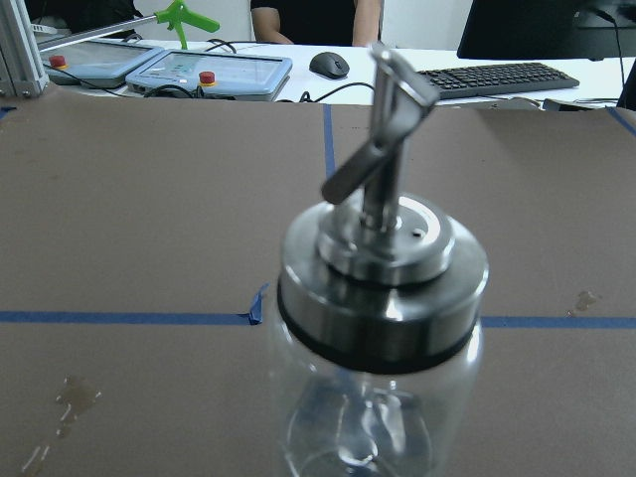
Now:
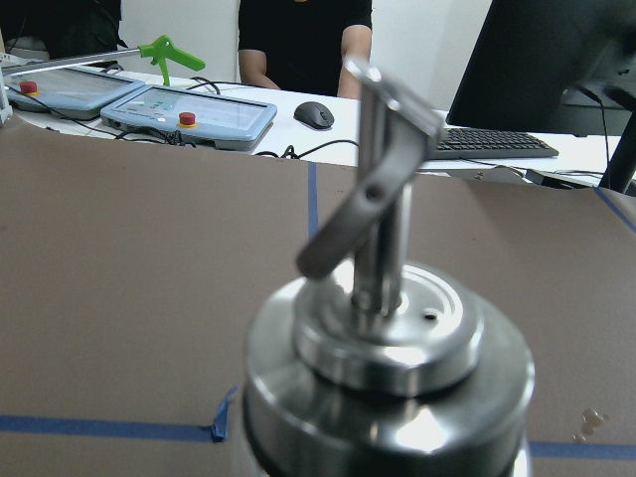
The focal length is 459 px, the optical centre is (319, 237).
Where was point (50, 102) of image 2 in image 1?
[78, 74]
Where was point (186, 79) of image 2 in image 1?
[202, 42]
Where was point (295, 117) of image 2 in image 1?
[311, 69]
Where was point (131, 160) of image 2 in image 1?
[159, 114]
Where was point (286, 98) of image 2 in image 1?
[301, 52]
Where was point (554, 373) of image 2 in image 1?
[553, 265]
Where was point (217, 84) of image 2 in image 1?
[232, 44]
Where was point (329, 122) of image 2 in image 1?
[344, 71]
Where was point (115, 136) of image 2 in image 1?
[143, 96]
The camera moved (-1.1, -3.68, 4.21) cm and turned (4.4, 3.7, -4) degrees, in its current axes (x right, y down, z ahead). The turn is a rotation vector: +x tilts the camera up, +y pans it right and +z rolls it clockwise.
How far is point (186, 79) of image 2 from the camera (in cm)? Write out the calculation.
Same point in image 1: (202, 42)
Lens distortion: small
Corrected for the turn = (202, 42) rotated by (-4.4, -3.7, 4) degrees = (187, 71)
Shift in y = 71 - 79 = -8 px, too small to triangulate
Depth ≈ 118.0 cm
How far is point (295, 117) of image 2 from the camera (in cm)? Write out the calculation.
Same point in image 1: (311, 69)
Lens distortion: small
Corrected for the turn = (311, 69) rotated by (-4.4, -3.7, 4) degrees = (292, 106)
Shift in y = 106 - 117 = -11 px
Pixels from centre = 106 - 237 = -131 px
Depth = (focal length · move down - pixels from centre · move ahead) / shift = (459 · (-3.68) - (-131) · 4.21) / (-11) = (-1689.12 - (-551.51)) / (-11) = -1137.61 / (-11) = 103.4 cm
